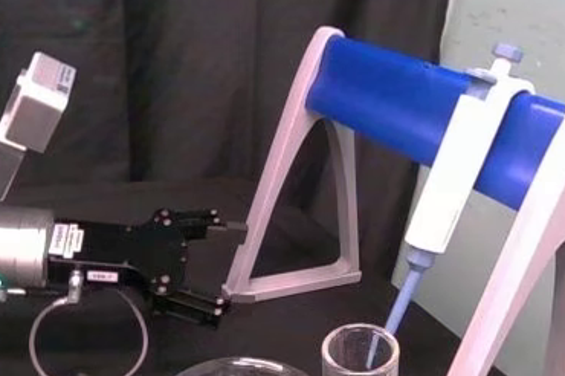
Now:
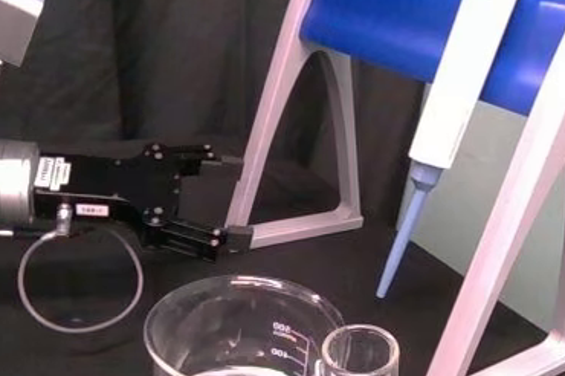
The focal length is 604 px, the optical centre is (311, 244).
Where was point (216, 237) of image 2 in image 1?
[219, 306]
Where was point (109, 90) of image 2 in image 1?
[120, 134]
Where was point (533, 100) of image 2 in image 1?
[523, 197]
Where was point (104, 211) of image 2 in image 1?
[114, 278]
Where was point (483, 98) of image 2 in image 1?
[477, 188]
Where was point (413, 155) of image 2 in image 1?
[408, 237]
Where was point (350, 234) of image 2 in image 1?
[349, 288]
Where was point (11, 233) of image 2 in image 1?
[23, 291]
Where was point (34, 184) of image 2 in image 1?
[48, 251]
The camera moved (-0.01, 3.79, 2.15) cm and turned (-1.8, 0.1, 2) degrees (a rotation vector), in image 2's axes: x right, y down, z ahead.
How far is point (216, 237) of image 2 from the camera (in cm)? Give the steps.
In image 1: (219, 306)
Lens distortion: small
Without the rotation = (219, 306) rotated by (1.8, -0.1, -2) degrees = (220, 290)
Shift in y = 290 - 237 = 53 px
Pixels from centre = 290 - 244 = 46 px
Depth = (focal length * move down - pixels from centre * move ahead) / shift = (604 * 3.79 - 46 * 2.15) / 53 = (2289.16 - 98.9) / 53 = 2190.26 / 53 = 41.3 cm
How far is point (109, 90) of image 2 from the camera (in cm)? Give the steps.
In image 1: (120, 134)
Lens distortion: small
Without the rotation = (120, 134) rotated by (1.8, -0.1, -2) degrees = (114, 121)
Shift in y = 121 - 90 = 31 px
Pixels from centre = 121 - 244 = -123 px
Depth = (focal length * move down - pixels from centre * move ahead) / shift = (604 * 3.79 - (-123) * 2.15) / 31 = (2289.16 - (-264.45)) / 31 = 2553.61 / 31 = 82.4 cm
